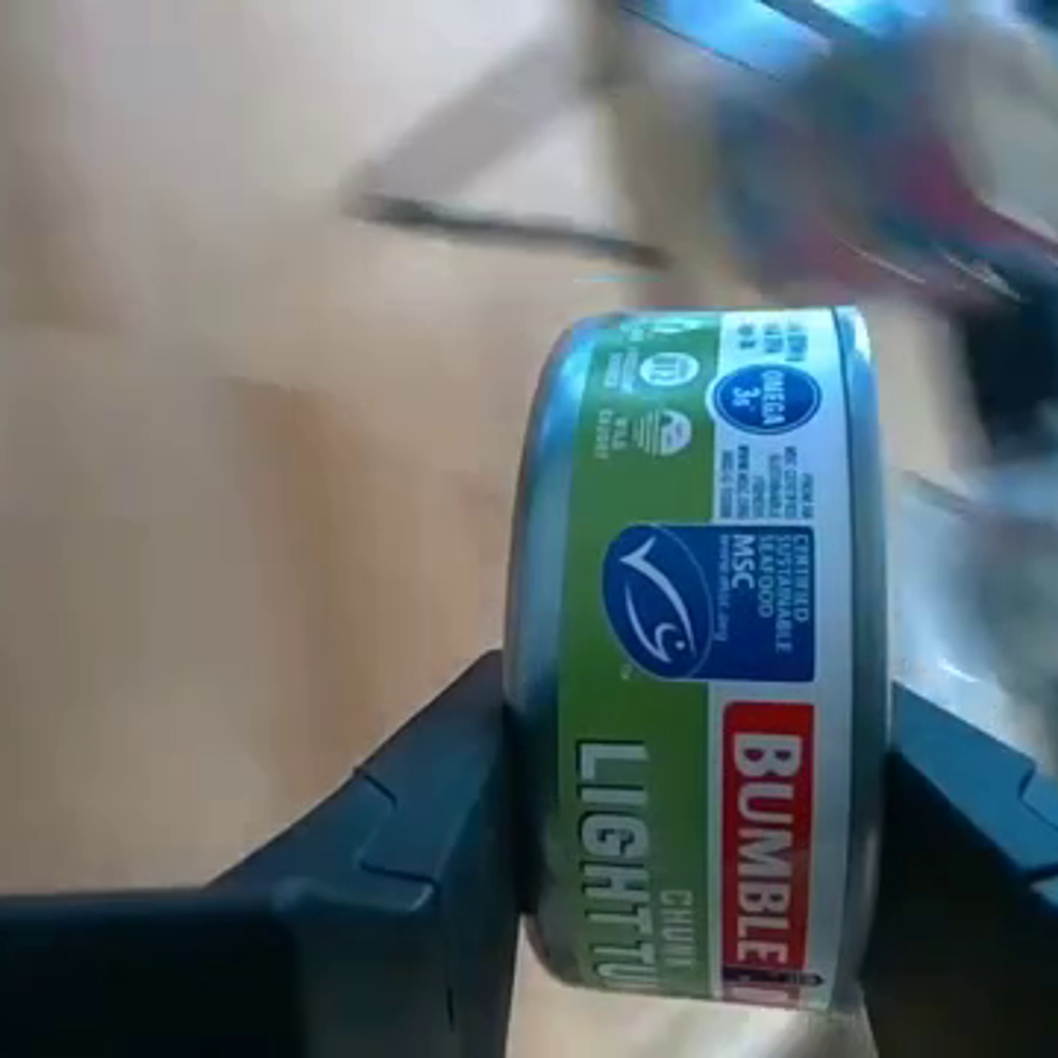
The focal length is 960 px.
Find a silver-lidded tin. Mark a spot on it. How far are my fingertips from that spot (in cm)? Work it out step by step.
Where the fingertips would meet: pixel (686, 695), depth ≈ 10.9 cm
Silver-lidded tin: pixel (700, 695), depth ≈ 7.9 cm
Forward = object depth − fingertip depth = 7.9 − 10.9 = -3.0 cm
Right of the fingertips ≈ -0.2 cm
Down from the fingertips ≈ -0.5 cm
Total distance = √(forward² + right² + down²) = √((-3.0)² + (-0.2)² + (-0.5)²) = 3.0 cm
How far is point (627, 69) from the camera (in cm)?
54.7
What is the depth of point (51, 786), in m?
0.27
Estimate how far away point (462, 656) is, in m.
0.38
